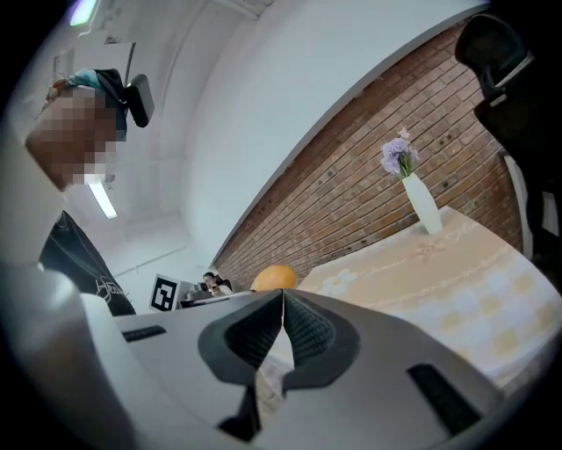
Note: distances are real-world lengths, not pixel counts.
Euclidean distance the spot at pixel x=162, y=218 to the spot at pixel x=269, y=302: 399.9 centimeters
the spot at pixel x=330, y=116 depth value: 58.4 centimeters
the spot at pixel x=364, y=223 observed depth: 71.9 centimeters
